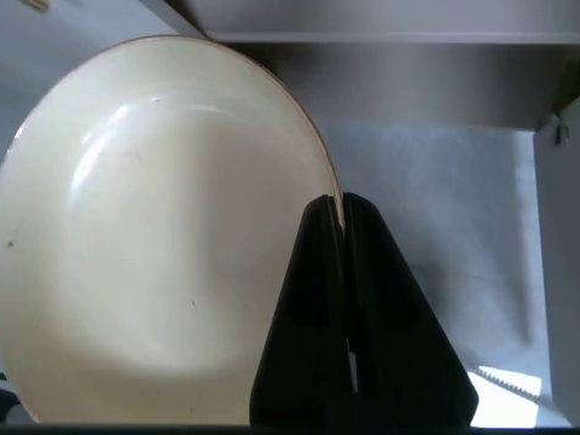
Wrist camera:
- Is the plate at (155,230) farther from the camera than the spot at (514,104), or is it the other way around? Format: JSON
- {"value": "spot at (514,104)"}
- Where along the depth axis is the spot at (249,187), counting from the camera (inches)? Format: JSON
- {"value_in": 6.7}
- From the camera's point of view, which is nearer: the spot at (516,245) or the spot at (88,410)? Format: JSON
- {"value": "spot at (88,410)"}
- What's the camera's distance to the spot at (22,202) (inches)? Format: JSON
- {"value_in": 6.9}
